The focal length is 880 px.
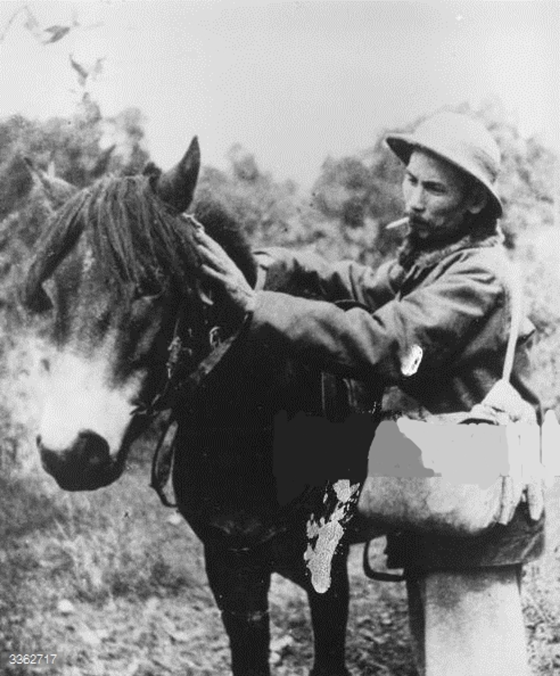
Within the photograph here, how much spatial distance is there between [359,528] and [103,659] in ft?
2.55

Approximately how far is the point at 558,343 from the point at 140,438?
1.20 metres

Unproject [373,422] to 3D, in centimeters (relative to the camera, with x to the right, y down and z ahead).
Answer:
(25, 23, 234)

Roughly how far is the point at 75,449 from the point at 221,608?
60 centimetres

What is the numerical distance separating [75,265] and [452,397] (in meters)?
1.03

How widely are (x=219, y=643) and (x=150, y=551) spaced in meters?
0.31

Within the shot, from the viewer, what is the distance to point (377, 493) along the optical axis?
230 centimetres

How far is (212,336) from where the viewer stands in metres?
2.25

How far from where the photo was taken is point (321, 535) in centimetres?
234

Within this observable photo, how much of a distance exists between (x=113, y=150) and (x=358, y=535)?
1.24 meters

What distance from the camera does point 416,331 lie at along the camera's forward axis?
224 centimetres

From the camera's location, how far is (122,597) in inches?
94.2

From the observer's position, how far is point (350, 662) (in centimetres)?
237

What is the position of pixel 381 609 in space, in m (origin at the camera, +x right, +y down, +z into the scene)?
(0.27, 0.73, 2.39)

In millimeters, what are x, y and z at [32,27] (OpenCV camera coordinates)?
(-704, -885, 2516)

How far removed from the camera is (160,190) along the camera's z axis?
7.23ft

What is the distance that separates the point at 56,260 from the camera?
2.24m

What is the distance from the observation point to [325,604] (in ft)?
7.75
